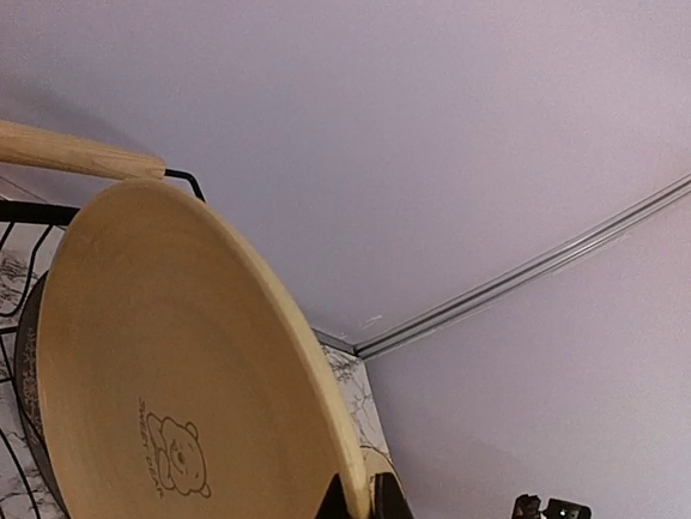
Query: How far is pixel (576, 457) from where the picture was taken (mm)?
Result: 593 mm
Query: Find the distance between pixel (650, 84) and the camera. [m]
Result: 0.405 m
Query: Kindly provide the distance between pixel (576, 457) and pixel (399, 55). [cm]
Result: 70.9 cm
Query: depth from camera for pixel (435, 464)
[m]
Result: 0.723 m
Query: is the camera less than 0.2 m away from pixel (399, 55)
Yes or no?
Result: no
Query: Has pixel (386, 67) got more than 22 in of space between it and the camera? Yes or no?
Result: no
